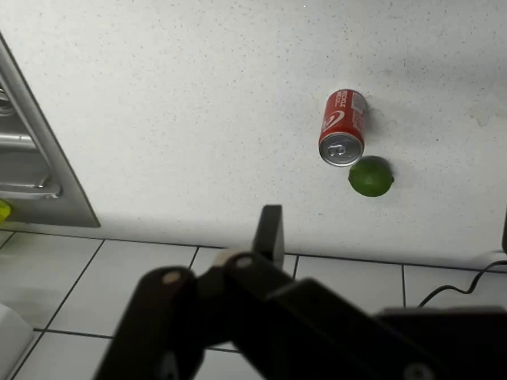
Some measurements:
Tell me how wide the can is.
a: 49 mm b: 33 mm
a
